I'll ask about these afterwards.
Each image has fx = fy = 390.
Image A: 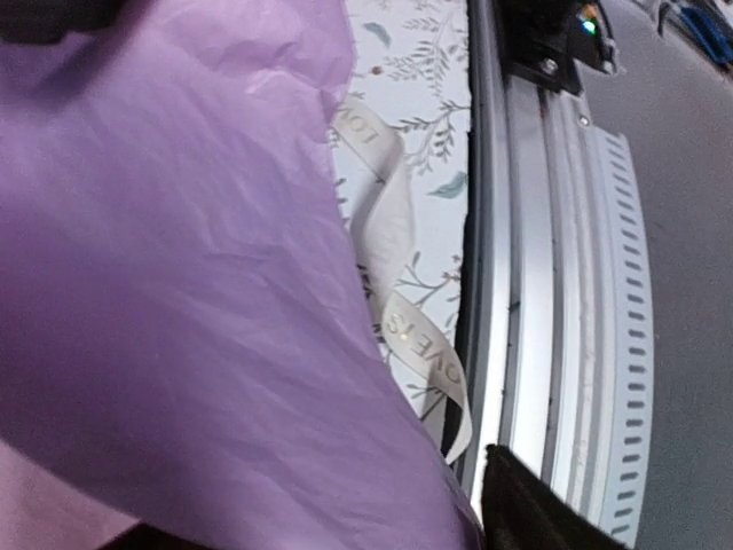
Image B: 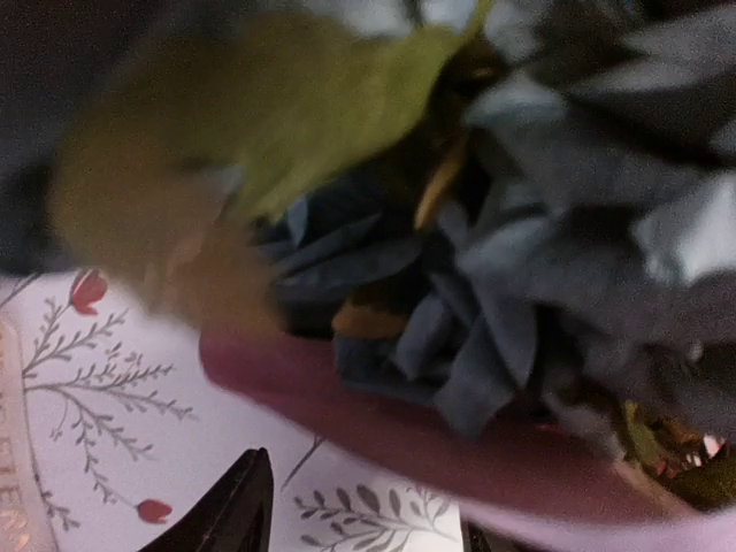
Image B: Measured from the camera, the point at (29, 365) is ten centimetres away.
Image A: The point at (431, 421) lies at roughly sixteen centimetres from the camera.
